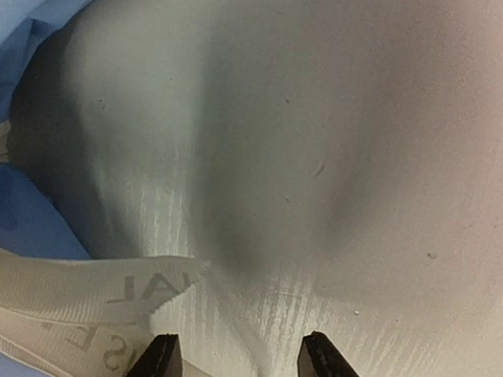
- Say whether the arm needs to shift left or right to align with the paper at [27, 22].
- left
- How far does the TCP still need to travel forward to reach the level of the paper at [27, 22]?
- 4.3 cm
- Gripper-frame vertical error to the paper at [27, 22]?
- up: 8.7 cm
